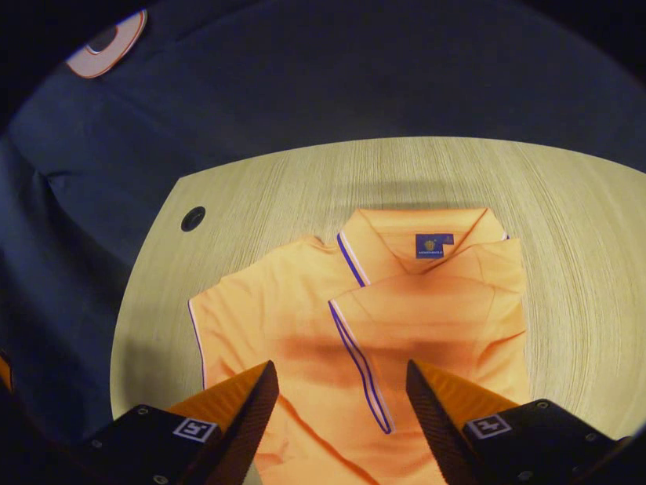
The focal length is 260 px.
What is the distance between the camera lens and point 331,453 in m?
0.142

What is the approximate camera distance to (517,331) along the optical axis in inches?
6.31

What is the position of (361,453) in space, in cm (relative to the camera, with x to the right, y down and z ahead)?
(2.8, 19.1, 13.3)

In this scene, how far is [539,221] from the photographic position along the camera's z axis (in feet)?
0.697

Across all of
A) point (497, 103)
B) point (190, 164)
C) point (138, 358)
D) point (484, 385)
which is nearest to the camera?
point (484, 385)

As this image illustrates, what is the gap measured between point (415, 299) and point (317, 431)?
16.1cm

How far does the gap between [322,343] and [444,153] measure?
31.8cm

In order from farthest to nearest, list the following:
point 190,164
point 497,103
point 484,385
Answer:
point 190,164 > point 497,103 > point 484,385

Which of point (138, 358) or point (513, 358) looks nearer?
point (513, 358)

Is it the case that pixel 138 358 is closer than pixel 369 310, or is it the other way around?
pixel 369 310

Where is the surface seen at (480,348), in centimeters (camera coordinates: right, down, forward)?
(13.1, 9.7, 16.2)

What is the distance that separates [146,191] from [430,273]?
580 millimetres

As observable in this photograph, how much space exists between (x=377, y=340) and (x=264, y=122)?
36.7 cm

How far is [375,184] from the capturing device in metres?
0.310

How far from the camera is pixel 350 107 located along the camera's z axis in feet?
0.992

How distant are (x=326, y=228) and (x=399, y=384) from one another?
0.201m

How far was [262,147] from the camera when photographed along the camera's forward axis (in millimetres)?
405

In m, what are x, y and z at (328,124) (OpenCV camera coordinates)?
(0.007, -0.203, 0.342)

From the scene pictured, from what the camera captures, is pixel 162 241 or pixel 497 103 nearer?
pixel 497 103

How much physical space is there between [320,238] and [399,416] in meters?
0.221

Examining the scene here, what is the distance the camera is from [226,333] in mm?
248

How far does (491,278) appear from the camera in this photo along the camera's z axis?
7.52 inches

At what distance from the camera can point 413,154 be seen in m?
0.322
